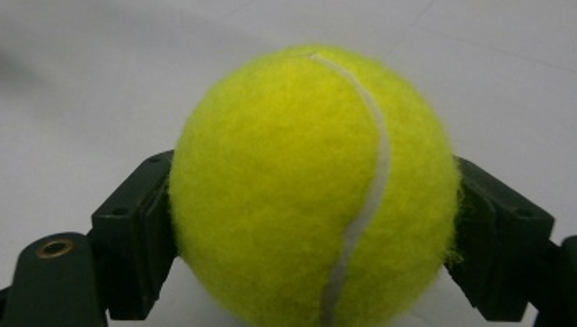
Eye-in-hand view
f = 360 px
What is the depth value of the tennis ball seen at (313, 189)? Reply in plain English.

About 5.2 cm.

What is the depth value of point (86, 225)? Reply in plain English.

About 14.4 cm.

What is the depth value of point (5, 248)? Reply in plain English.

About 13.5 cm.

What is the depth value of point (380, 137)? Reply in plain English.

About 5.4 cm.

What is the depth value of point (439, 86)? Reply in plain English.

About 21.4 cm.

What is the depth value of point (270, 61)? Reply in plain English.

About 6.2 cm.

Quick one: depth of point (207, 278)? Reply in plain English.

About 6.5 cm from the camera.

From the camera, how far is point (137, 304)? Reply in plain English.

About 6.8 cm from the camera.

